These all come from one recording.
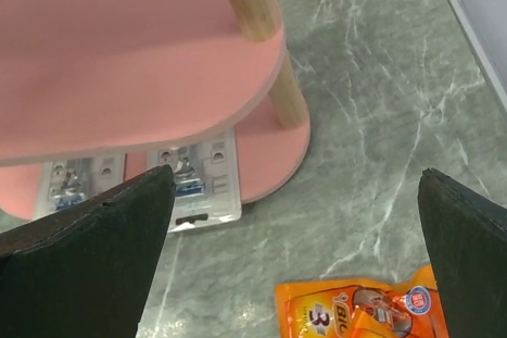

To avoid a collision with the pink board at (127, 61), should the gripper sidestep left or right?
right

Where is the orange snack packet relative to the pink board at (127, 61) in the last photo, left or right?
right

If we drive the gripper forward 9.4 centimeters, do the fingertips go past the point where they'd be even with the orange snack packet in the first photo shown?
yes

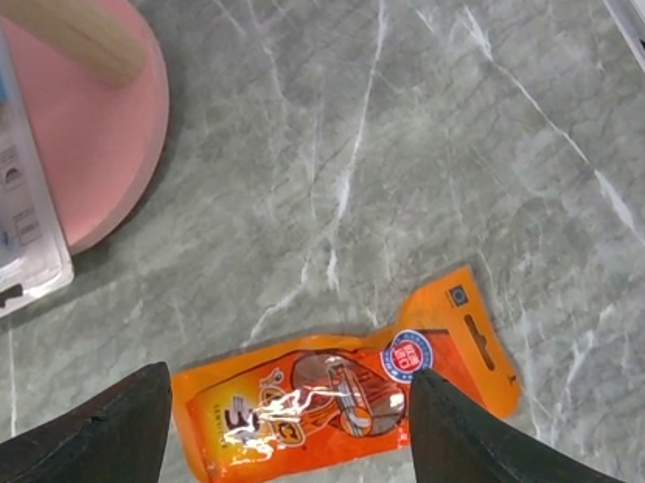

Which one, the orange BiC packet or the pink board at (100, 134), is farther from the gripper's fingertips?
pink board

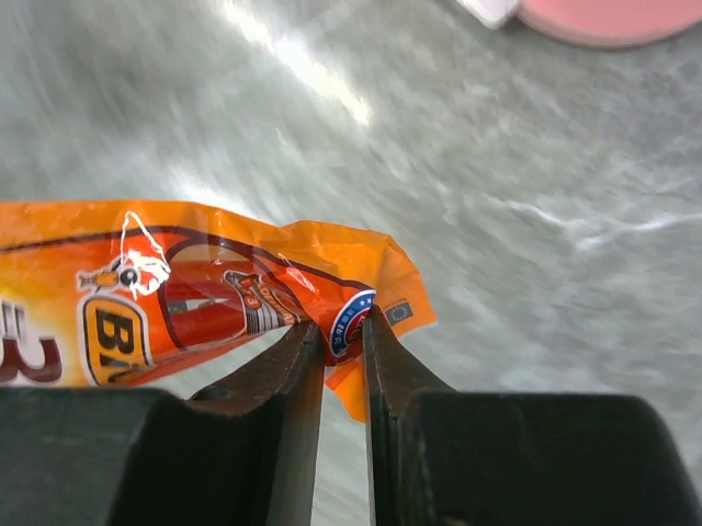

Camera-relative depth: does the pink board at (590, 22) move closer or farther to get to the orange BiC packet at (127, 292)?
closer

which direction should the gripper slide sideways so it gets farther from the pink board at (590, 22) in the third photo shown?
left

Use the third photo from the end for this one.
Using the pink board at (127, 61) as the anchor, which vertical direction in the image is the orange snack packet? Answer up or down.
down

